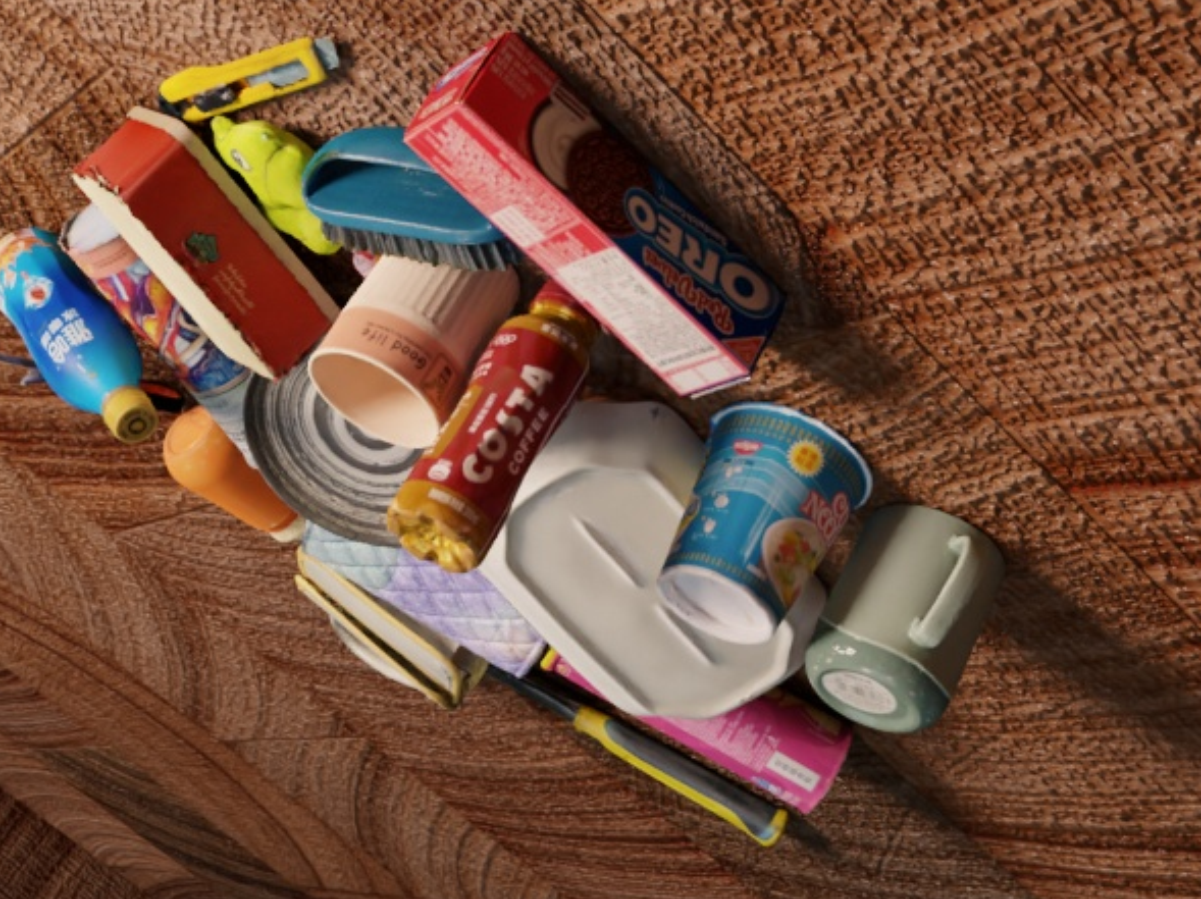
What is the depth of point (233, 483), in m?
1.392
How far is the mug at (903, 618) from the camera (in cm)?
103.1
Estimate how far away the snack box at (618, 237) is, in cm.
93.1
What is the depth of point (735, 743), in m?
1.268
